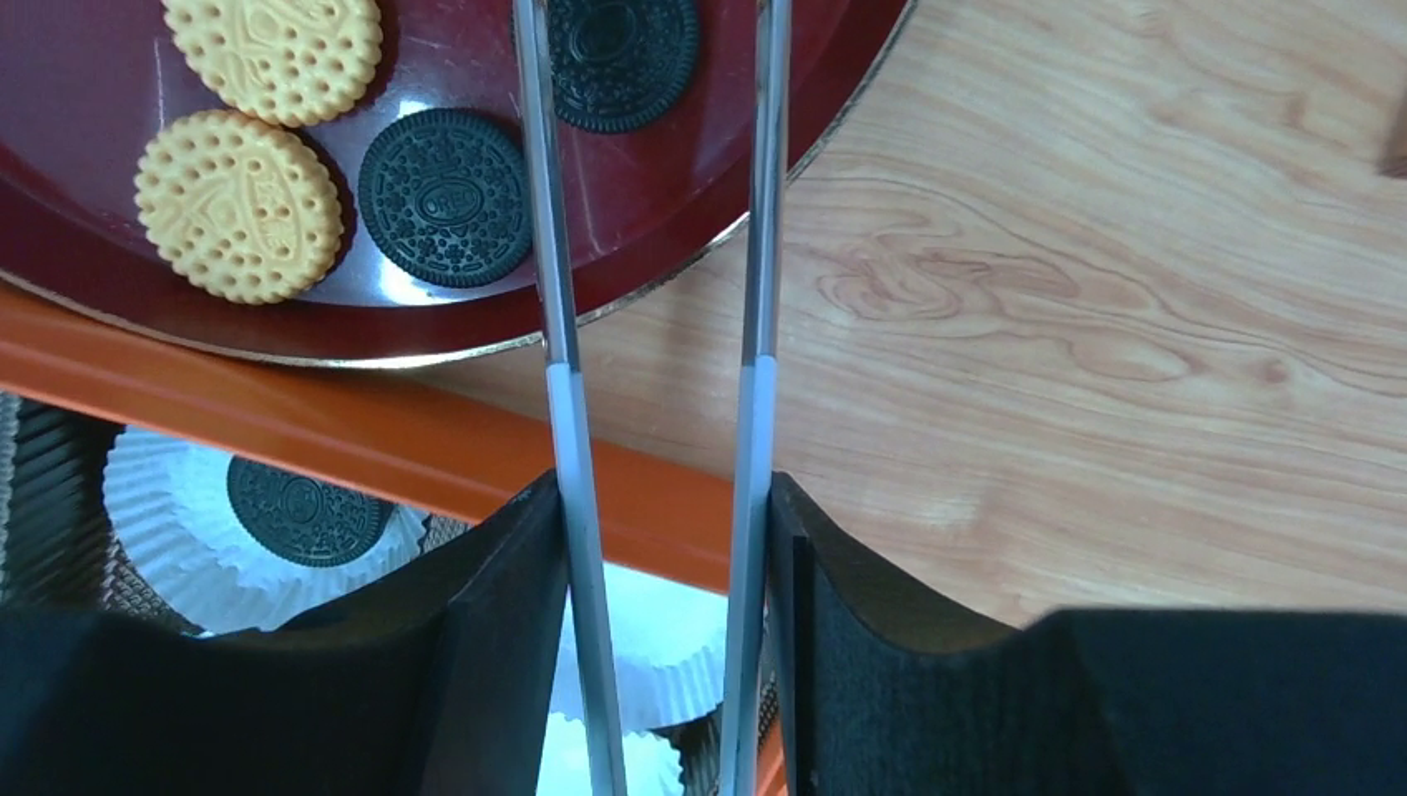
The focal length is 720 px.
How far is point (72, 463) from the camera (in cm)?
18.5
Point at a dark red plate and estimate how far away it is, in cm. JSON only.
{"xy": [100, 82], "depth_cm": 17.7}
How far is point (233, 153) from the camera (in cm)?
17.5
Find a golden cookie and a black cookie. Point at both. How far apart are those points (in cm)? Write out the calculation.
Golden cookie: at (236, 194), depth ≈ 17.9 cm
Black cookie: at (442, 183), depth ≈ 18.0 cm
Offset in the image plane ≈ 5.2 cm
Depth offset = 18.0 - 17.9 = 0.1 cm
Distance = √(offset in the image plane² + depth offset²) = √(5.2² + 0.1²) = 5.2 cm
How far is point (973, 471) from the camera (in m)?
0.24
